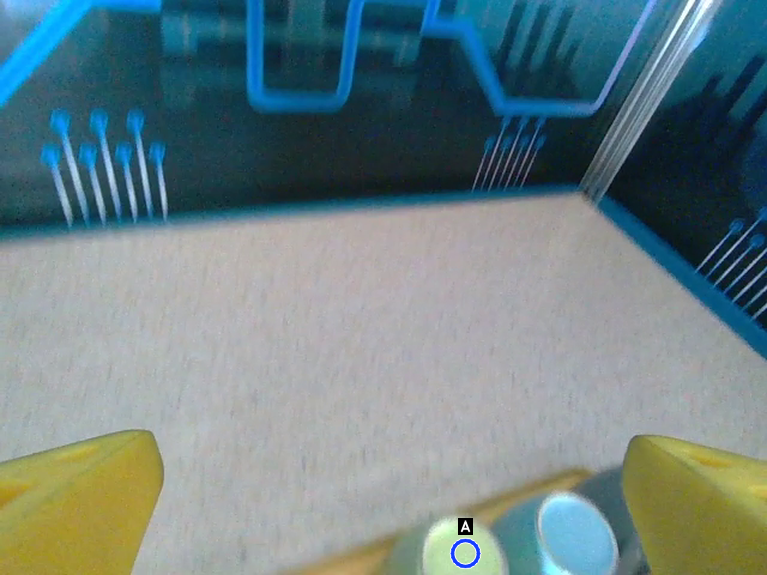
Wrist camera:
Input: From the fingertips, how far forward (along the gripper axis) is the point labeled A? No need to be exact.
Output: 0.11 metres
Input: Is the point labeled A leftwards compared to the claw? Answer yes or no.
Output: No
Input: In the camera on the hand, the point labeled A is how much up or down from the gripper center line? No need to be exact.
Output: Down by 0.20 metres
